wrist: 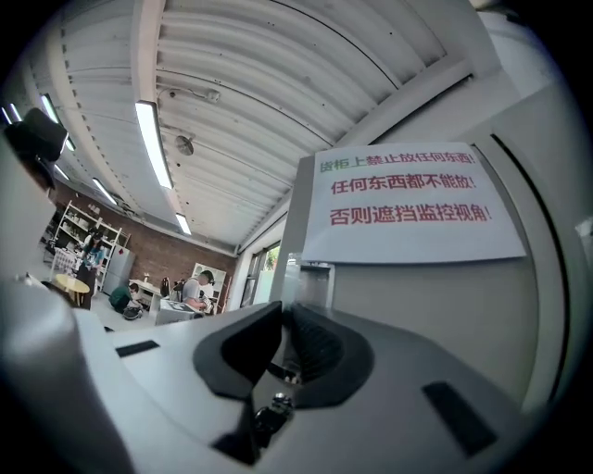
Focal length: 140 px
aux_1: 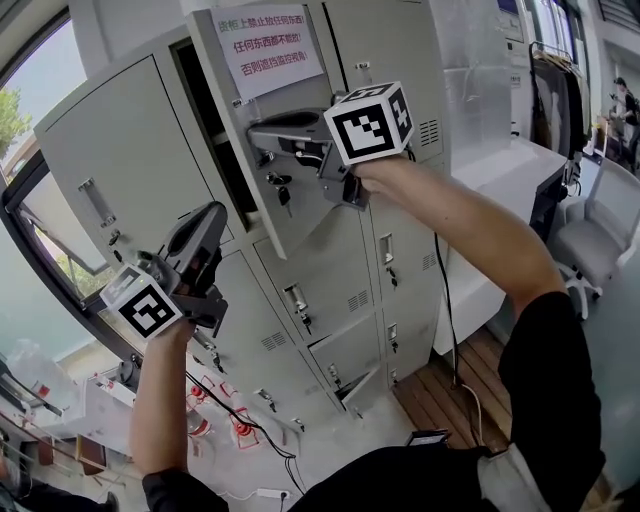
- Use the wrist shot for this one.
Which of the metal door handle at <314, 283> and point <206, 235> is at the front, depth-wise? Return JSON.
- {"value": "metal door handle at <314, 283>"}
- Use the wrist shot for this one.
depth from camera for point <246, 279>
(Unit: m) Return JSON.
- {"value_m": 3.78}
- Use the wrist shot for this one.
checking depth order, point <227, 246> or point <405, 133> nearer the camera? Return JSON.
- {"value": "point <405, 133>"}
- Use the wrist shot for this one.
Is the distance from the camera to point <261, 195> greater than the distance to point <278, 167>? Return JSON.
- {"value": true}
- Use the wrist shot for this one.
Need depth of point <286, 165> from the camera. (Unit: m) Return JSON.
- {"value_m": 1.44}
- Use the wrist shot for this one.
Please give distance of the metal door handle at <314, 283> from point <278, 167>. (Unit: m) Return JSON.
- {"value_m": 1.60}
